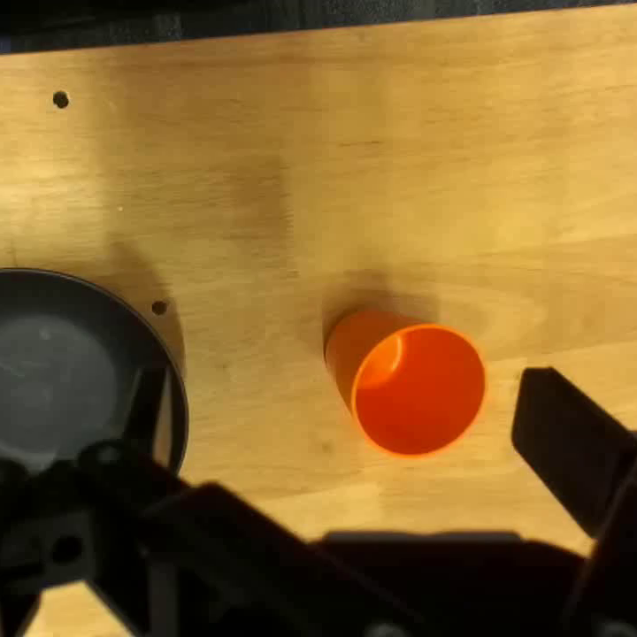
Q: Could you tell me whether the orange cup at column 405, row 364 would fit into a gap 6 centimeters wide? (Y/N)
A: N.
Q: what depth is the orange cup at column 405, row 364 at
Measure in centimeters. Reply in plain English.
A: The orange cup at column 405, row 364 sits 42.0 centimeters from the camera.
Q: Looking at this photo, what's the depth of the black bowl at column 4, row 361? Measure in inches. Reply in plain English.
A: In camera coordinates, the black bowl at column 4, row 361 has a depth of 15.6 inches.
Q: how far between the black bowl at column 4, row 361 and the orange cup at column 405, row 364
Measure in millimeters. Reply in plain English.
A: In the real scene, the black bowl at column 4, row 361 and the orange cup at column 405, row 364 are separated by 252 millimeters, point to point.
